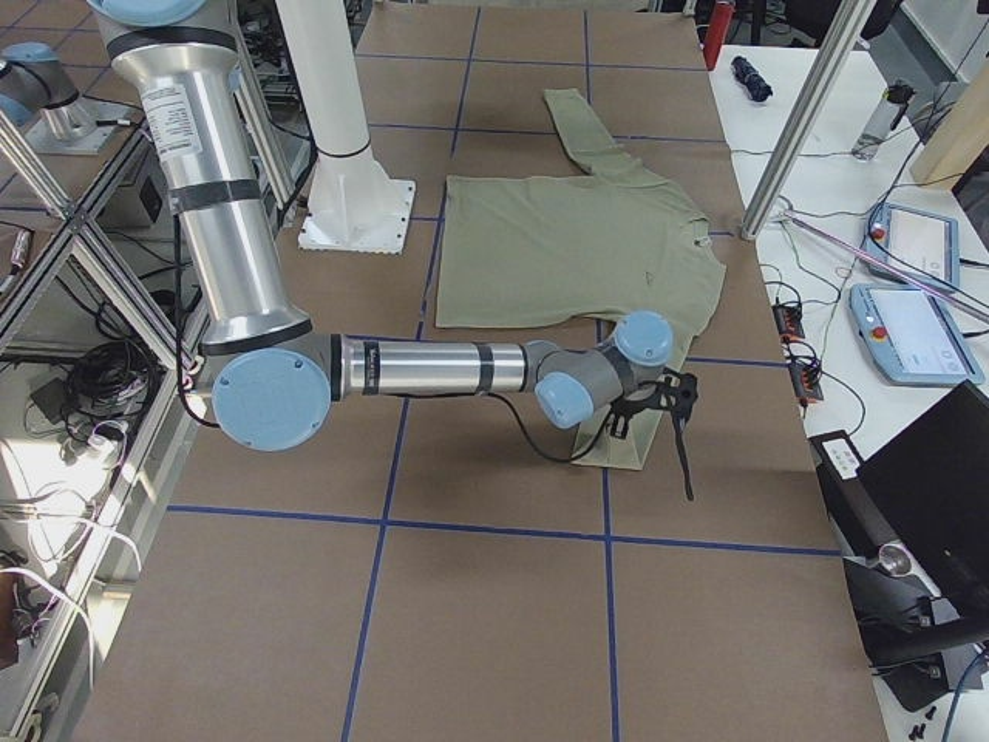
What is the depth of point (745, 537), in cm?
100.5
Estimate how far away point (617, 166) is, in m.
1.610
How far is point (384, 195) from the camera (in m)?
1.417
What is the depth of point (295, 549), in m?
0.991
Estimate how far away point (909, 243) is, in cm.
183.2
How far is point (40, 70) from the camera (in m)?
1.541
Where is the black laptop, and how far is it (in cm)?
(920, 500), 89.7 cm
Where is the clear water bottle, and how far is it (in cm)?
(881, 122), 183.4 cm
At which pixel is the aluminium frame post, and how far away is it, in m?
(827, 64), 1.075 m
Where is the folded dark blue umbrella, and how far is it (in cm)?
(753, 81), 199.9 cm
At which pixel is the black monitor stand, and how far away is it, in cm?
(906, 631), 97.4 cm
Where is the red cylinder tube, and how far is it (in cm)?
(717, 28), 197.8 cm
